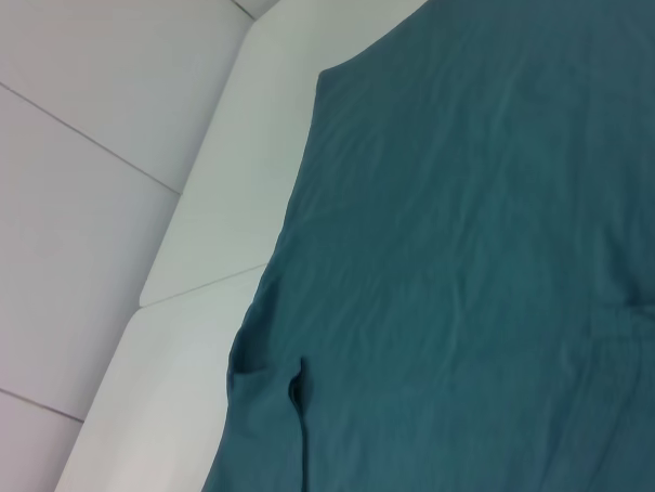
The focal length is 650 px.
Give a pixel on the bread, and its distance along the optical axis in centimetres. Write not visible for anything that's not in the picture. not visible
What's the camera's distance to the shirt at (472, 256)? Use centimetres. Write not visible for anything that's not in the picture. Roughly 46.5 cm
